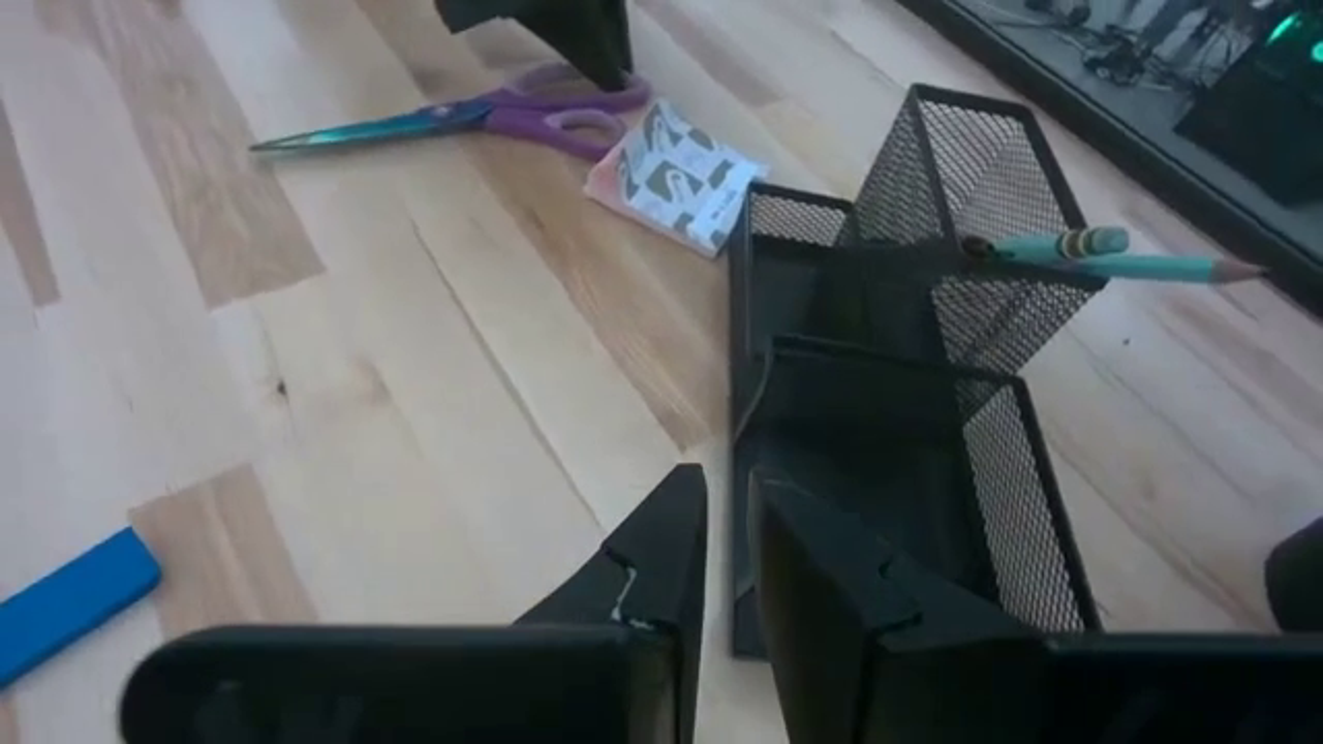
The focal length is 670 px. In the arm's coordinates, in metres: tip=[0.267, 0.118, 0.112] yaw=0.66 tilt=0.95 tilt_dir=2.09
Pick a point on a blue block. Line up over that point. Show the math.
Blue block: at (56, 610)
Spot straight below the gripper: (616, 651)
Error right in the image ≈ -0.166 m
Error up in the image ≈ 0.003 m
Image right, in the arm's axes = (cos(yaw), sin(yaw)) = (cos(0.66), sin(0.66)) = (0.790, 0.613)
Image up, in the arm's axes = (-sin(yaw), cos(yaw)) = (-0.613, 0.790)
Move = error right × image right + error up × image up = -0.166 × (0.790, 0.613) + 0.003 × (-0.613, 0.790) = (-0.133, -0.099) m
Target = tip + move = (0.267, 0.118) + (-0.133, -0.099) = (0.134, 0.019) m
Distance to move = √((-0.133)² + (-0.099)²) = 0.166 m
Already lined up (within 0.02 m)? 0.166 ≥ 0.02, so no
